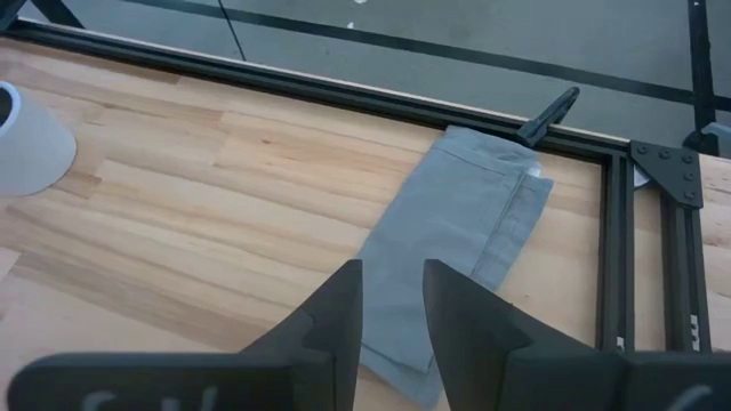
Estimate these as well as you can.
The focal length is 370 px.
Query: What's the depth to the folded grey cloth at pixel (x=451, y=246)? In cm, please. No need to be exact.
Result: 35
Query: Looking at this photo, is pixel (x=242, y=330) or pixel (x=476, y=37) farther from where the picture was taken?
Result: pixel (x=476, y=37)
Query: what is distance of pixel (x=259, y=201) to the camera
In cm, please. No need to be exact.
Result: 38
